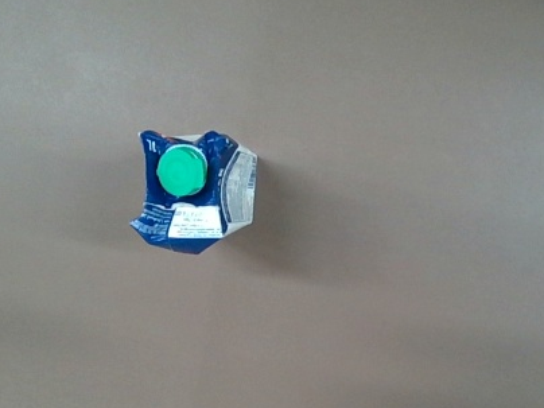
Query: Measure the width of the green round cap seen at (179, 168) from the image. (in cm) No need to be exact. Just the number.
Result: 3
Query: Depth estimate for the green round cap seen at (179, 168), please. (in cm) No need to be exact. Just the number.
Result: 34
